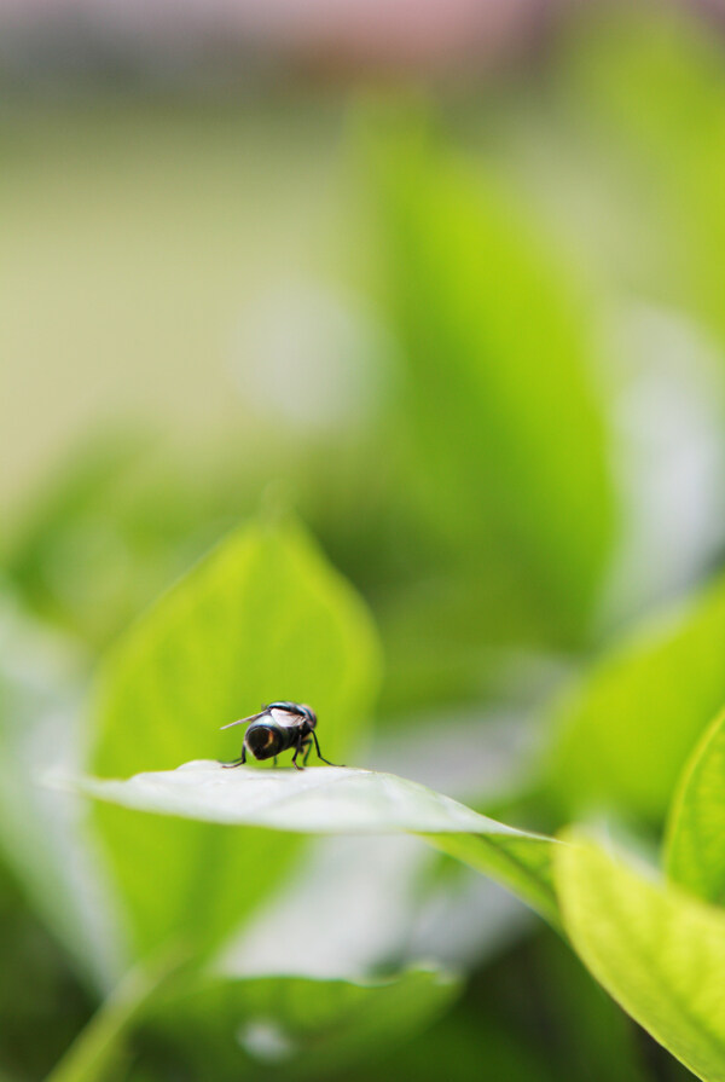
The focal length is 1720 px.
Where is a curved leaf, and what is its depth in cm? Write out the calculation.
Location: (340, 815)
Edge pixels: (75, 782), (546, 851)
Size in the image = sqrt((546 - 75)**2 + (851 - 782)**2) = 476 px
Actual size ~ 3.5 cm
Distance = focal length * actual size / size in the image = 1720 * 3.5 / 476 = 12.6 cm
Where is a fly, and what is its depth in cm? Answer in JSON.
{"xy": [279, 733], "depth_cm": 14.9}
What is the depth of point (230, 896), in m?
0.171
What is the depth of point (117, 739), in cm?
16.7
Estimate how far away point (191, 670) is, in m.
0.164
